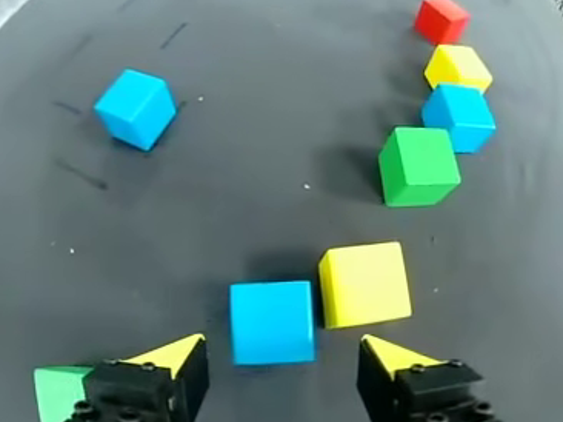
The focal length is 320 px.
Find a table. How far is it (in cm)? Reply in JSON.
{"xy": [239, 26], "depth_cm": 20.7}
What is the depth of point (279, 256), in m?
0.15
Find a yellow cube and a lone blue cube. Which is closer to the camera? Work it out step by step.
Yellow cube: pixel (363, 282), depth ≈ 11.7 cm
Lone blue cube: pixel (137, 108), depth ≈ 14.5 cm
Comparison: 11.7 < 14.5
Closer: yellow cube
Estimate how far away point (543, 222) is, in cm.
16.0
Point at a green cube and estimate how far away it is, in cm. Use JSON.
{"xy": [60, 393], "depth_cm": 9.6}
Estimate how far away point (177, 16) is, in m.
0.21
